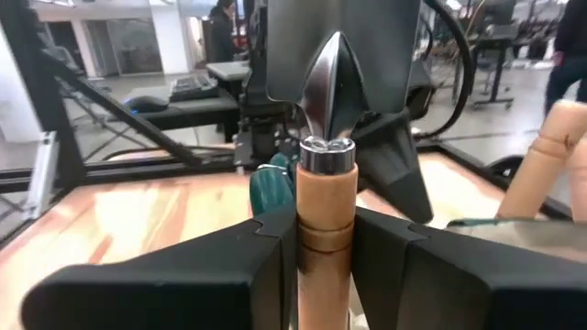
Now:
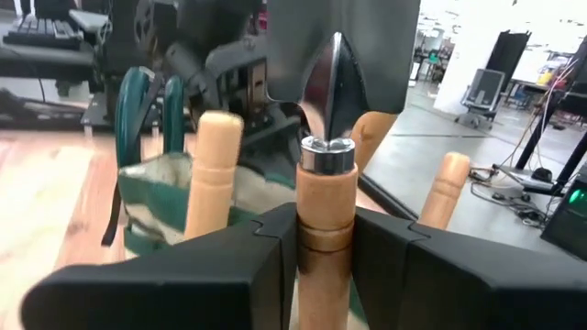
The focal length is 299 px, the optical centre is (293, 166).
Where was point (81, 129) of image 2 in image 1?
[234, 170]
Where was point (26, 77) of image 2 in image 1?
[184, 128]
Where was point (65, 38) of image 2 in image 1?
[208, 89]
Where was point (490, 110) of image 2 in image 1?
out of view
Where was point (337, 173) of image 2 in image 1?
moved
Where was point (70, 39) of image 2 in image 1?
[211, 89]
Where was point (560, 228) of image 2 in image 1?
out of view
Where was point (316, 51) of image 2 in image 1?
moved
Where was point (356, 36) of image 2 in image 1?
moved
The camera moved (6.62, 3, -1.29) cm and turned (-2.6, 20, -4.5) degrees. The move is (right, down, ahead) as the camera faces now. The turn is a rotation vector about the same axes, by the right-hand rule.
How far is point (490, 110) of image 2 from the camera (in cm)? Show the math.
Match in image 1: out of view, so can't triangulate
Depth ≈ 474.4 cm
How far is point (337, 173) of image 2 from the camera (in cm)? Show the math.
Match in image 1: it moved, so can't triangulate
Depth ≈ 8.4 cm
